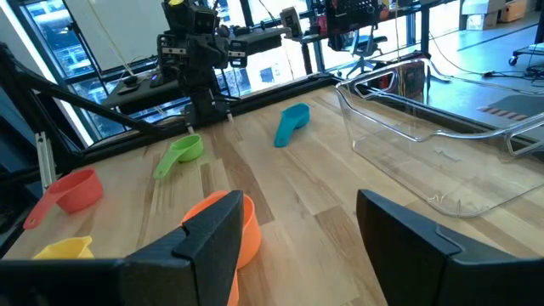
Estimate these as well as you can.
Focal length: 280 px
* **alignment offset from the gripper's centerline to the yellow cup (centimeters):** left 27.2 / down 17.8
